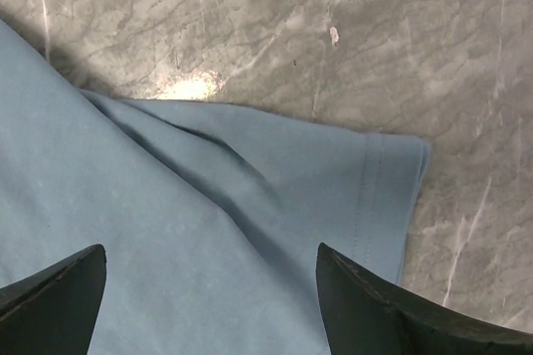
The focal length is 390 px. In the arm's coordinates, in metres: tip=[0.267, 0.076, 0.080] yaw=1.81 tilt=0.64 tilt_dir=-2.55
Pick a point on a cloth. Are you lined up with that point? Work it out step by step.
Cloth: pixel (211, 203)
Where the gripper would land, going straight down: (247, 206)
Error right in the picture ≈ -0.020 m
Error up in the picture ≈ 0.001 m
Picture right, in the arm's axes = (cos(yaw), sin(yaw)) = (cos(1.81), sin(1.81)) = (-0.237, 0.972)
Picture up, in the arm's axes = (-sin(yaw), cos(yaw)) = (-0.972, -0.237)
Move = error right × picture right + error up × picture up = -0.020 × (-0.237, 0.972) + 0.001 × (-0.972, -0.237) = (0.004, -0.020) m
Target = tip + move = (0.267, 0.076) + (0.004, -0.020) = (0.271, 0.056) m
Length of the move = √(0.004² + (-0.020)²) = 0.02040 m
Lined up (within 0.02 m)? 0.02040 ≥ 0.02, so no
